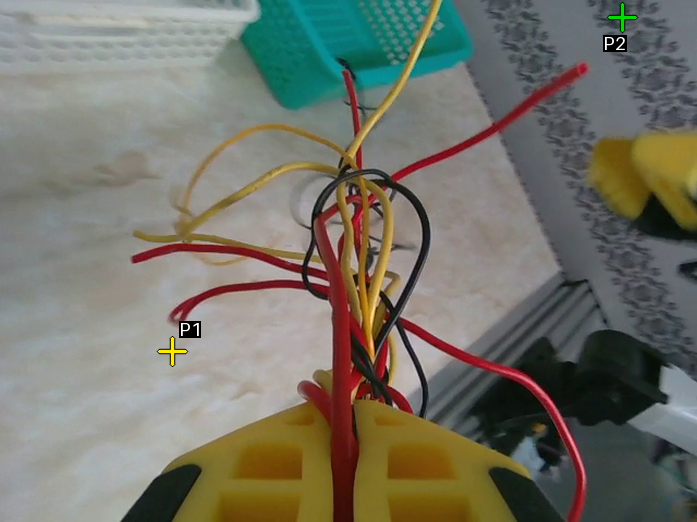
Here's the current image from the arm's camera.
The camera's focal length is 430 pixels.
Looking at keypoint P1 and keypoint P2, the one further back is keypoint P2.
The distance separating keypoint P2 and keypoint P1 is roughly 0.736 m.
